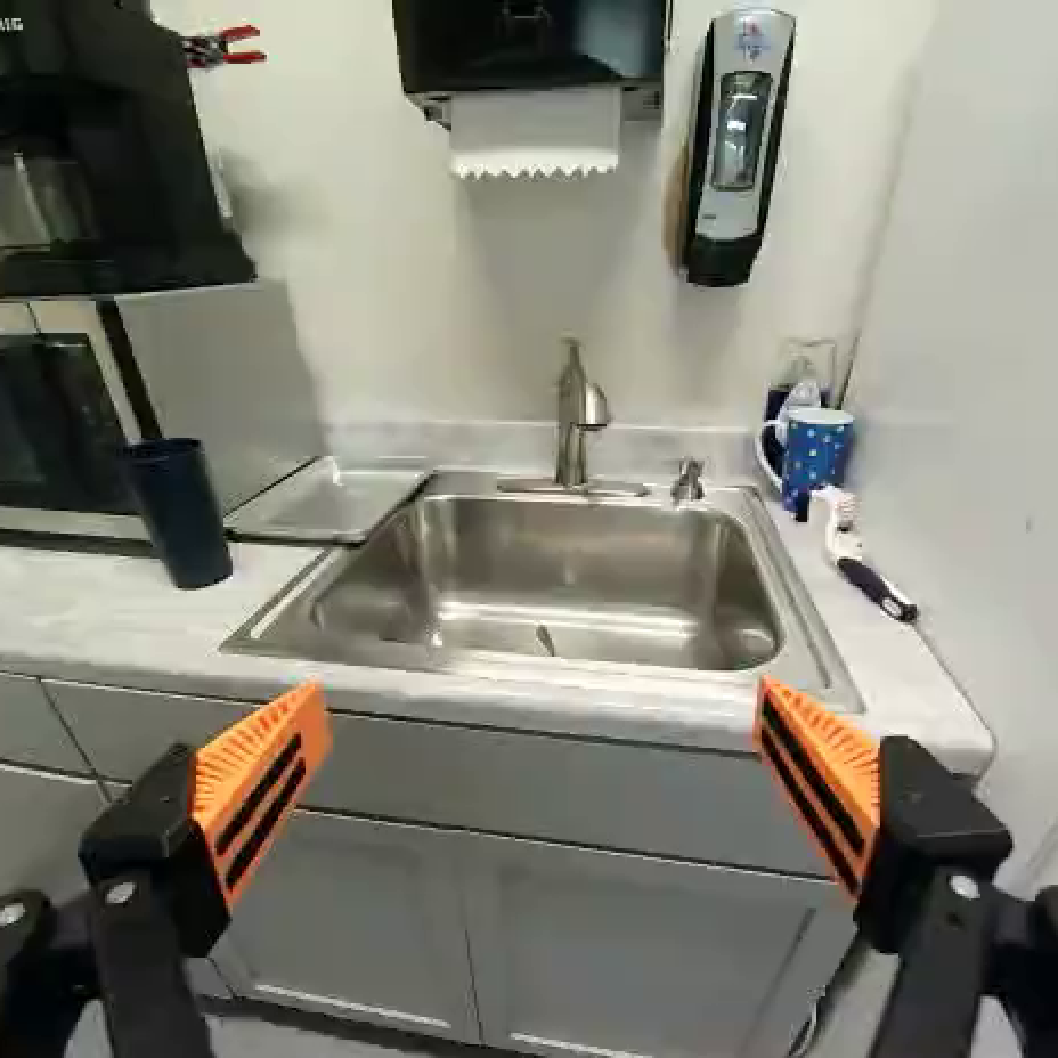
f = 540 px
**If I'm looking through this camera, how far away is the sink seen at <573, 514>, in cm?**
89.1cm

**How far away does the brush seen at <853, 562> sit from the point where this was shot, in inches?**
25.4in

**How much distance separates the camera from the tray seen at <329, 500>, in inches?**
35.3in

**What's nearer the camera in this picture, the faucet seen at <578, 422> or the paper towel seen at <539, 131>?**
The paper towel

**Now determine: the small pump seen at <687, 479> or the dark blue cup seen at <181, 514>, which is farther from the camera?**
The small pump

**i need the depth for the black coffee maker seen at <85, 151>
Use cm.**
62.5cm

